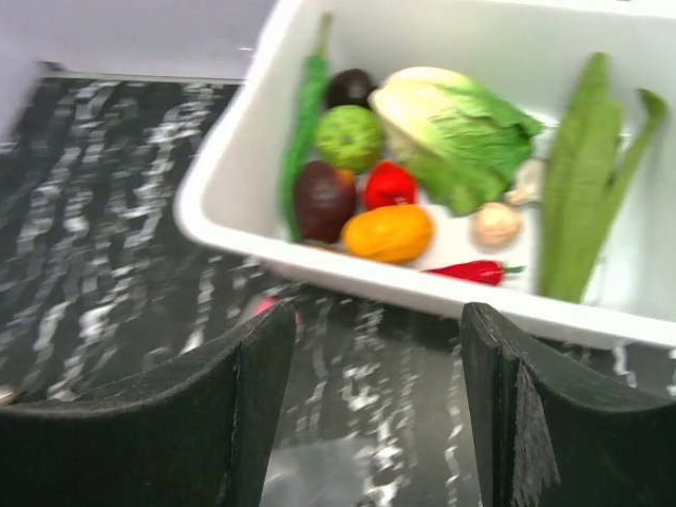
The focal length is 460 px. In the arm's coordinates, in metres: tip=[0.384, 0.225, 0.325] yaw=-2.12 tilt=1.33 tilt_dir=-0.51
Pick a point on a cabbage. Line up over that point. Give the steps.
Cabbage: pixel (458, 132)
Spot straight below the gripper: (438, 419)
Error right in the picture ≈ 0.037 m
Error up in the picture ≈ 0.256 m
Picture right, in the arm's axes = (cos(yaw), sin(yaw)) = (cos(-2.12), sin(-2.12)) = (-0.522, -0.853)
Picture up, in the arm's axes = (-sin(yaw), cos(yaw)) = (0.853, -0.522)
Move = error right · picture right + error up · picture up = 0.037 · (-0.522, -0.853) + 0.256 · (0.853, -0.522) = (0.199, -0.165) m
Goal = tip + move = (0.384, 0.225) + (0.199, -0.165) = (0.583, 0.060) m
Length of the move = √(0.199² + (-0.165)²) = 0.259 m
Lined up before the move (within 0.02 m)? 0.259 ≥ 0.02, so no
